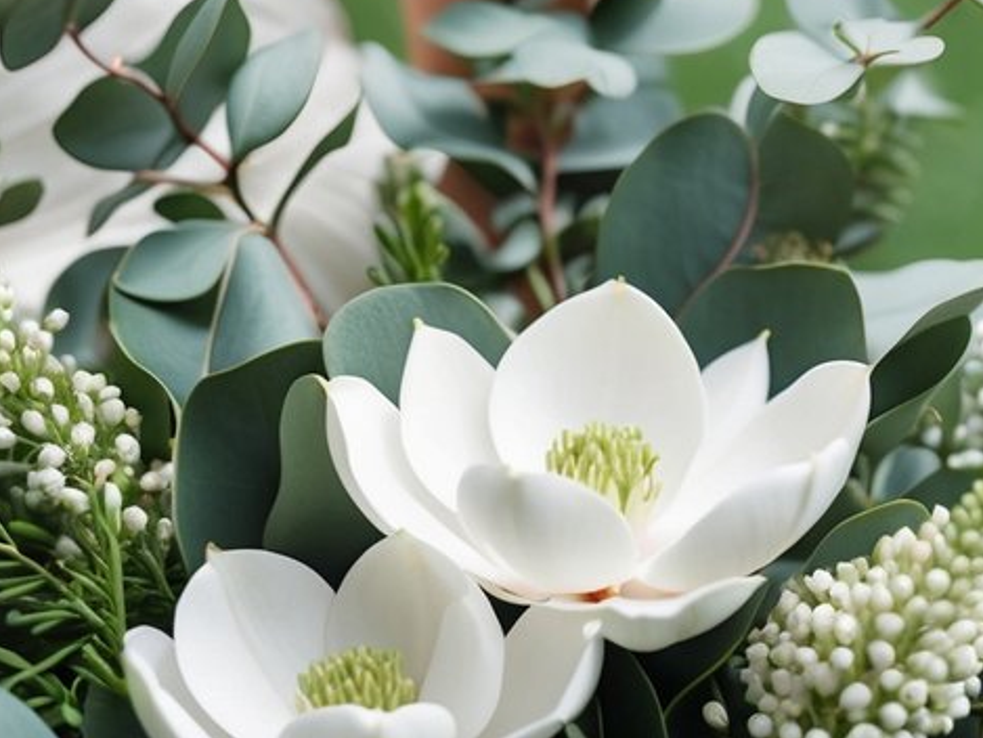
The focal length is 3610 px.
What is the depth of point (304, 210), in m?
0.99
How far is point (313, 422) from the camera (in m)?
0.72
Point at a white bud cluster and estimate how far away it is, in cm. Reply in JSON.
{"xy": [870, 665], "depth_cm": 69.4}
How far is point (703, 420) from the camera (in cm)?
72.9
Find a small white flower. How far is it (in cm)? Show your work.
Position in the image: (602, 460)
Endpoints: (332, 445), (841, 476)
Span in pixels = √((841 - 332)² + (476 - 445)²) = 510 px
True span ≈ 10.1 cm
Depth = focal length × true span / span in pixels = 3610 × 10.1 / 510 = 71.5 cm
